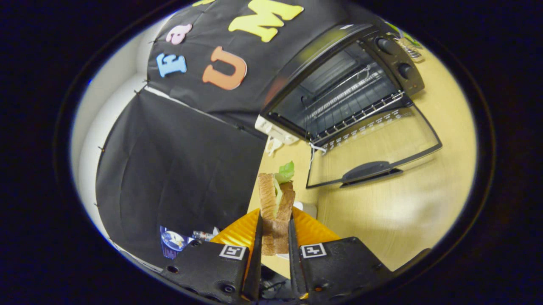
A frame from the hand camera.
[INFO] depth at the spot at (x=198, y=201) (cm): 82.2
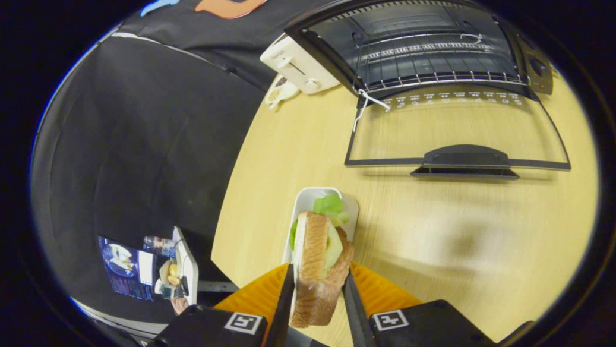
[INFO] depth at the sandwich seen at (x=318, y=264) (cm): 10.9
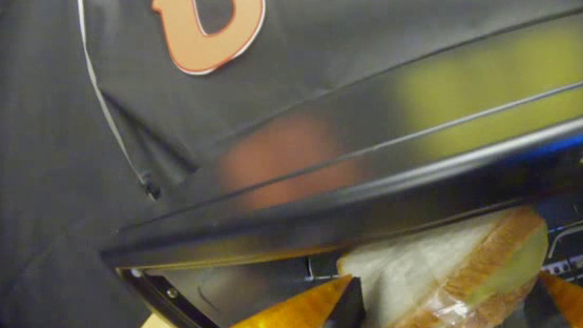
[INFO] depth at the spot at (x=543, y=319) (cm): 9.2
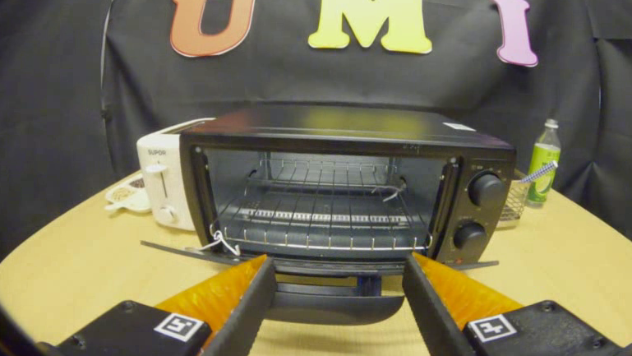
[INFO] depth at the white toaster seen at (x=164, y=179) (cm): 32.7
